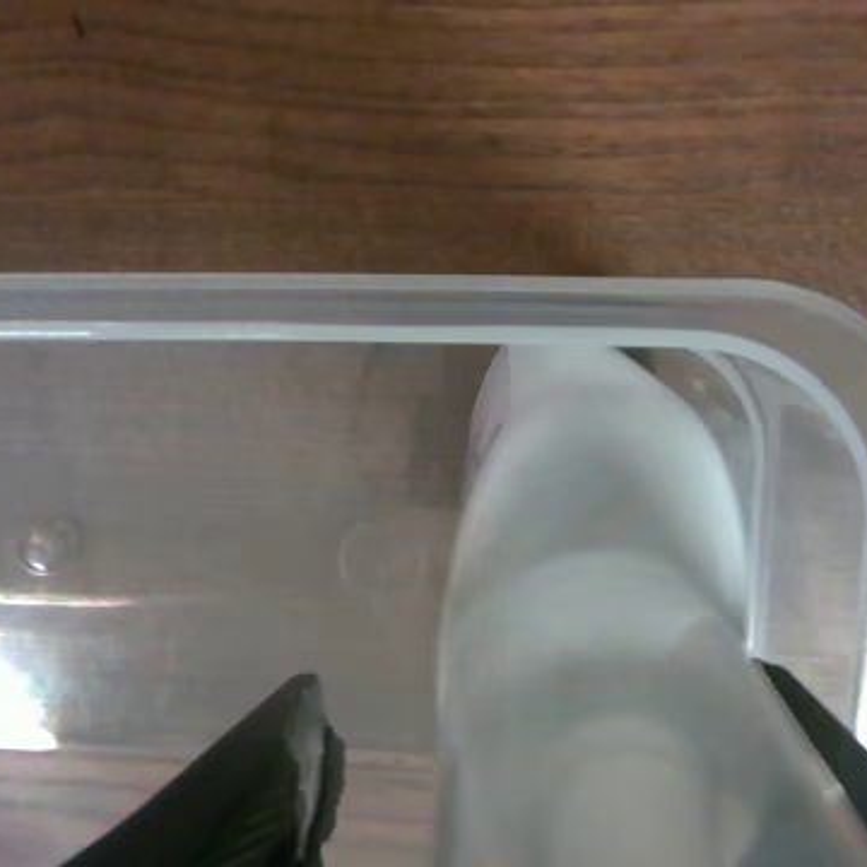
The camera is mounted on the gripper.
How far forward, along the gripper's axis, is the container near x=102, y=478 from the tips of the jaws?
Around 9.2 cm
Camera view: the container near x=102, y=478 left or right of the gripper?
Left
